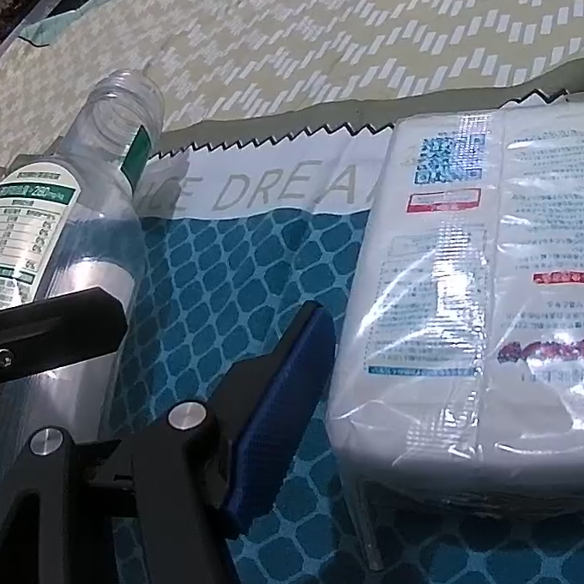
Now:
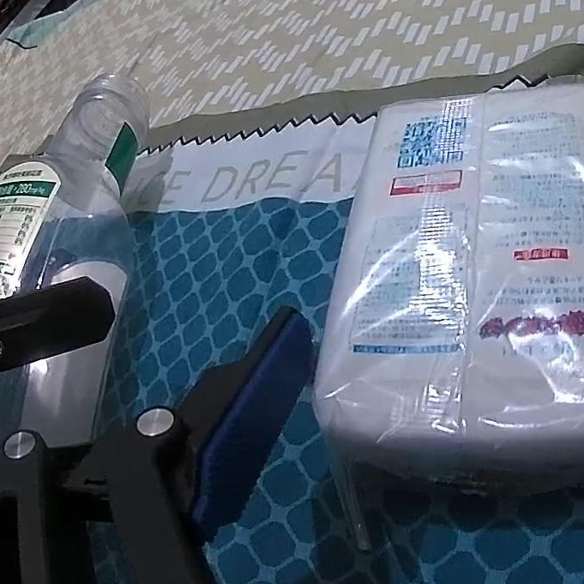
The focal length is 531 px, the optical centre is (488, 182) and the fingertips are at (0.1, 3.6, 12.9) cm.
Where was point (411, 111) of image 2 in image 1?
[428, 126]
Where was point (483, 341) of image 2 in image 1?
[501, 366]
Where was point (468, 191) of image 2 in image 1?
[487, 211]
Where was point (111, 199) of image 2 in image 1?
[125, 202]
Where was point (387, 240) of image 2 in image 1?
[403, 258]
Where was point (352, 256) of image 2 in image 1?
[368, 273]
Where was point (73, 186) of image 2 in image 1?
[87, 188]
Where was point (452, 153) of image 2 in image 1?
[470, 171]
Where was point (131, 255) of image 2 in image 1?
[141, 261]
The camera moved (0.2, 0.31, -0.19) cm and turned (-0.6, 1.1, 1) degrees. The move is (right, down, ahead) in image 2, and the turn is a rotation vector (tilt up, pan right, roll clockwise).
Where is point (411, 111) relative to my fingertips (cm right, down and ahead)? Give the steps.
Match in image 1: (428, 126)
Lens distortion: too large to triangulate
Estimated depth ≈ 13.8 cm
Right of the camera = (x - centre x) * depth / focal length = (411 - 488) * 13.8 / 531 = -2.0 cm
Down from the camera = (y - centre y) * depth / focal length = (111 - 182) * 13.8 / 531 = -1.8 cm
From the fingertips = (right, down, depth) - fingertips = (-2.0, -1.8, 13.8) - (0.1, 3.6, 12.9) = (-2.1, -5.4, 0.9) cm
Would closing now pinch that exact spot? no
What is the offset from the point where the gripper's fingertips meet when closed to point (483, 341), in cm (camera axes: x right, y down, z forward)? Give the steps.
Match in image 1: (501, 366)
Lens distortion: too large to triangulate
Estimated depth ≈ 9.3 cm
Right of the camera = (x - centre x) * depth / focal length = (483 - 488) * 9.3 / 531 = -0.1 cm
Down from the camera = (y - centre y) * depth / focal length = (341 - 182) * 9.3 / 531 = 2.8 cm
From the fingertips = (right, down, depth) - fingertips = (-0.1, 2.8, 9.3) - (0.1, 3.6, 12.9) = (-0.2, -0.8, -3.6) cm
Would closing now pinch that exact spot? maybe
